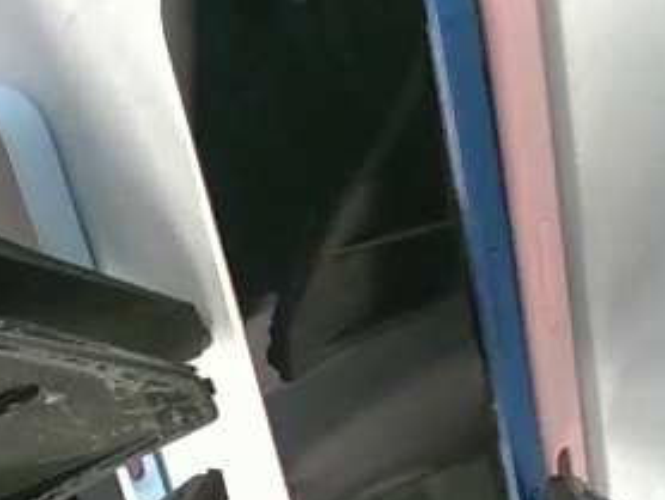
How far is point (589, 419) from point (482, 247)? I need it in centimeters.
4.0 centimeters
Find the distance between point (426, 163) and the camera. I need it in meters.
0.142 meters
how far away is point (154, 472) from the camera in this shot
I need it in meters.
0.259 meters
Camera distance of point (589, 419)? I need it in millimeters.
158 millimeters
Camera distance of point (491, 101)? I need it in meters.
0.142 meters
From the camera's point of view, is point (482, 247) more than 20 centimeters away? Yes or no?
no
